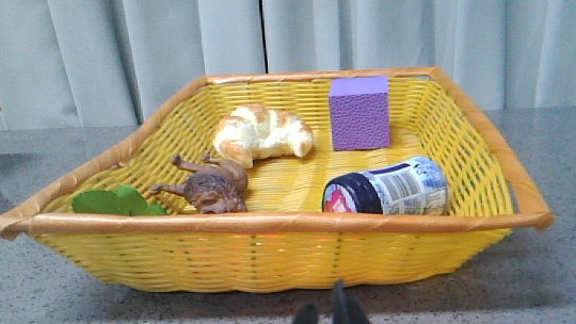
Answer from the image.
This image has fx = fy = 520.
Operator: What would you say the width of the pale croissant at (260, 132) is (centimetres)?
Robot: Around 5.5 cm
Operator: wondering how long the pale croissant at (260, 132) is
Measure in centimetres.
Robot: Around 9.5 cm
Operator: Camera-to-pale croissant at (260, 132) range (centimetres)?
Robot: Around 51.9 cm
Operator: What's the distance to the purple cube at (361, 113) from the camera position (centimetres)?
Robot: Around 52.6 cm
